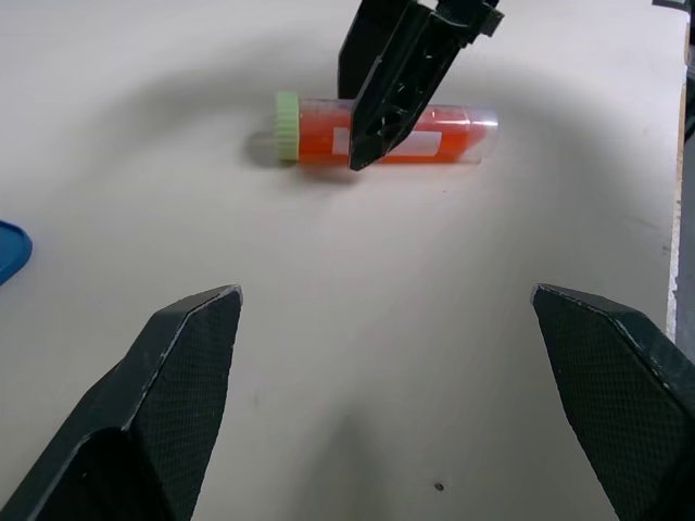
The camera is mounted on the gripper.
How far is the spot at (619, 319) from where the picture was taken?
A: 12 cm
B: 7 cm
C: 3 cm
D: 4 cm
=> B
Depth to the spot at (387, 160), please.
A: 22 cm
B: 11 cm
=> A
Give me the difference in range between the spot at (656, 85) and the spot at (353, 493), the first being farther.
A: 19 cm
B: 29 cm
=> A
